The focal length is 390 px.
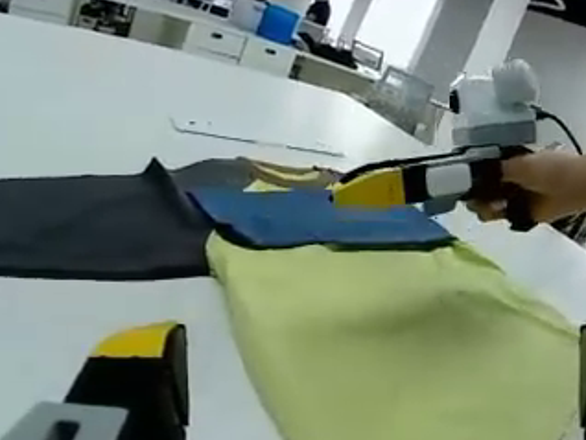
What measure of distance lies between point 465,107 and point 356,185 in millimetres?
125

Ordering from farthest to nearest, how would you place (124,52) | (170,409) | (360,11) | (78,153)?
(360,11) > (124,52) > (78,153) > (170,409)

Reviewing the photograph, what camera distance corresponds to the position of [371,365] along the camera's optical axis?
242 millimetres

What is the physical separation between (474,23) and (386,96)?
194.5 centimetres

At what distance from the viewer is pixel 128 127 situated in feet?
1.441

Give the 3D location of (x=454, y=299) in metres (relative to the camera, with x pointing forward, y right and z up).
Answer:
(0.343, 0.150, -0.079)

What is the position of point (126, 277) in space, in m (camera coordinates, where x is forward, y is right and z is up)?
(0.242, -0.113, -0.040)

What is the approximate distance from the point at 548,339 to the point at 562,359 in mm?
31

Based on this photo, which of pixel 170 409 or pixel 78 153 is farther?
pixel 78 153

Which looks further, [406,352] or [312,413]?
[406,352]

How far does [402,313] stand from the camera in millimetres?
303

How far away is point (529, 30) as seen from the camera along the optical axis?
4.118m

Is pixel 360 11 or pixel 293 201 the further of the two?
pixel 360 11

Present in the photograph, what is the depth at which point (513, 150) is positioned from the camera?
10.95 inches

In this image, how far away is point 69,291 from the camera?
0.689 ft

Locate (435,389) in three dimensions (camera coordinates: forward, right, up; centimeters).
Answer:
(23.4, 9.0, -11.9)

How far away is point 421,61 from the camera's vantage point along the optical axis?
13.994 feet

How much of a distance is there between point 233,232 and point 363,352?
14.0 cm

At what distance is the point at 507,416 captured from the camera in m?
0.218

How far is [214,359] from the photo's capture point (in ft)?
0.701

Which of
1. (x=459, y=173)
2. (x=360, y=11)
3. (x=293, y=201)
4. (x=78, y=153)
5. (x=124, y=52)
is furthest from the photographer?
(x=360, y=11)

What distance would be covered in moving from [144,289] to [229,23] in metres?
2.820

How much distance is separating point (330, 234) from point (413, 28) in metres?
5.517
